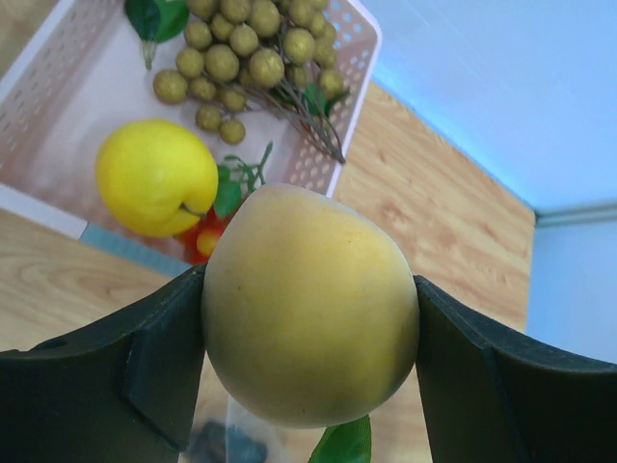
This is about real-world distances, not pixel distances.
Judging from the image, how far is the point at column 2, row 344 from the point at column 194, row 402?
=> 207 millimetres
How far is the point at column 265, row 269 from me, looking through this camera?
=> 106 millimetres
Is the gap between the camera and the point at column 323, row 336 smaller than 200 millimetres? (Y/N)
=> Y
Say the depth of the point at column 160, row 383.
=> 92 millimetres
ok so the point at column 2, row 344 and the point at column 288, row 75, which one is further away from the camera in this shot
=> the point at column 288, row 75
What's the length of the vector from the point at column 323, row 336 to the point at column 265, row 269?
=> 24 millimetres
